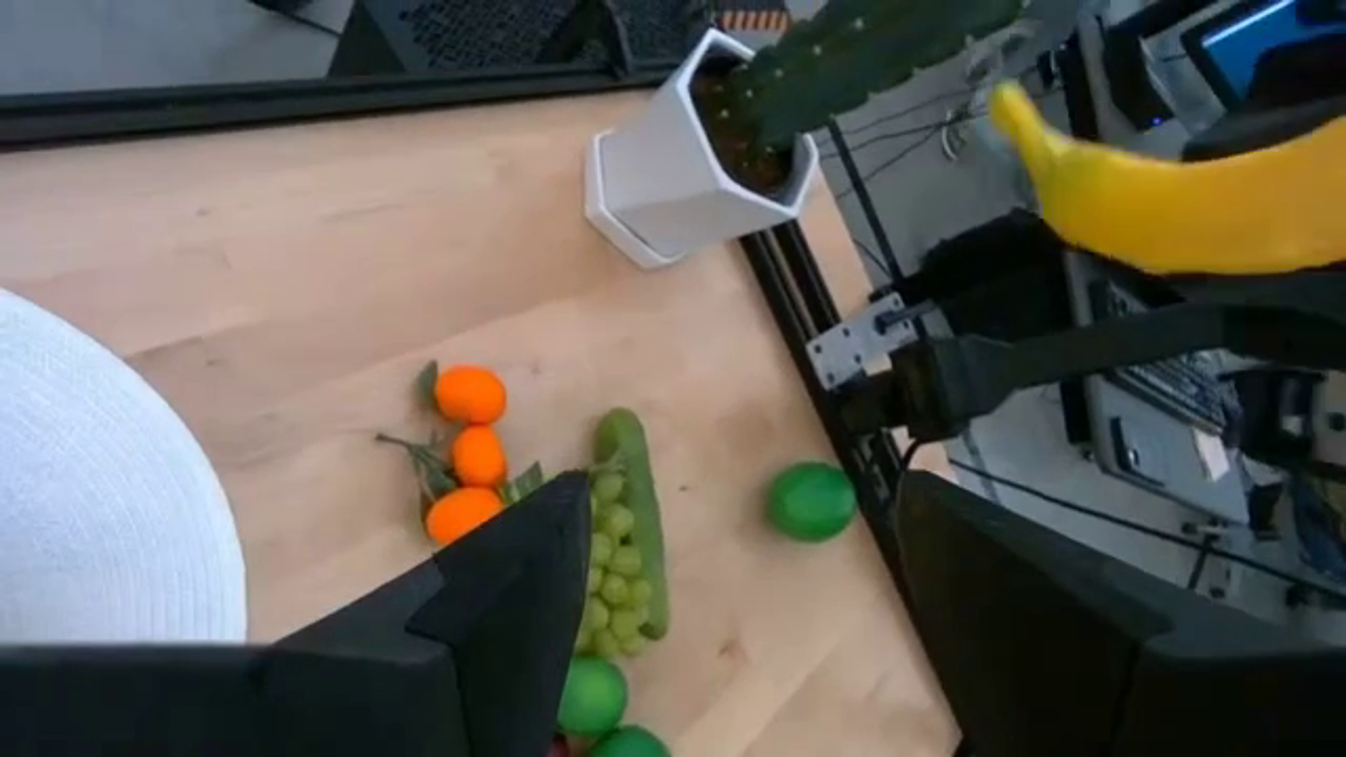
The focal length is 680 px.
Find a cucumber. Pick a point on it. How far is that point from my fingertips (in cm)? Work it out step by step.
Where the fingertips would meet: pixel (741, 503), depth ≈ 11.0 cm
Cucumber: pixel (619, 438), depth ≈ 48.4 cm
Forward = object depth - fingertip depth = 48.4 - 11.0 = 37.4 cm
Right of the fingertips ≈ -5.2 cm
Down from the fingertips ≈ 1.9 cm
Total distance = √(forward² + right² + down²) = √(37.4² + (-5.2)² + 1.9²) = 37.8 cm
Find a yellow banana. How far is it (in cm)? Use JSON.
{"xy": [1241, 213], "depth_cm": 16.7}
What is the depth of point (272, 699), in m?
0.04
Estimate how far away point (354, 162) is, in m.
0.44
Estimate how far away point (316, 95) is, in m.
0.43
